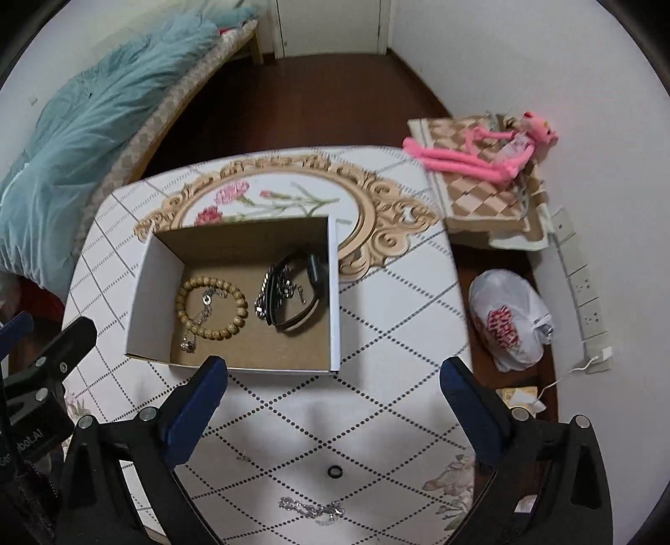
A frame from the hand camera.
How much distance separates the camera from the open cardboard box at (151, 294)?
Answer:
19.9 cm
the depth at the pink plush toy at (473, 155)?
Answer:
61.7 cm
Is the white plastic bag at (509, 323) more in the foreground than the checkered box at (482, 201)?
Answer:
yes
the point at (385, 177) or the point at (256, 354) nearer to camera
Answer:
the point at (256, 354)
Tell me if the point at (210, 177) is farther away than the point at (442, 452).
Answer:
yes
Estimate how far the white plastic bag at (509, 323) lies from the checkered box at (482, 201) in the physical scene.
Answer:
31.2 cm
